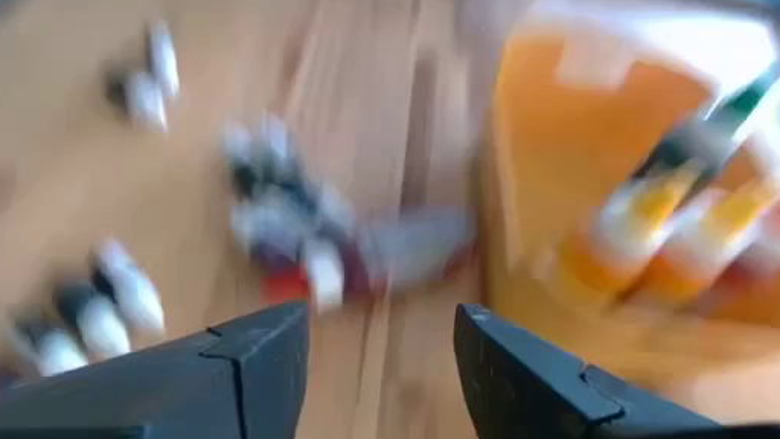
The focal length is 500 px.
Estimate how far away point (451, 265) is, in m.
0.294
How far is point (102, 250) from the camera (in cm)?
26.8
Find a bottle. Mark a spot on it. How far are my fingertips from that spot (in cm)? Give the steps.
Where the fingertips would meet: pixel (390, 320), depth ≈ 10.9 cm
Bottle: pixel (608, 250), depth ≈ 20.5 cm
Ahead = object depth - fingertip depth = 20.5 - 10.9 = 9.6 cm
Right of the fingertips ≈ 10.0 cm
Down from the fingertips ≈ -1.2 cm
Total distance = √(ahead² + right² + down²) = √(9.6² + 10.0² + (-1.2)²) = 13.9 cm
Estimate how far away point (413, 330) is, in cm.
26.8
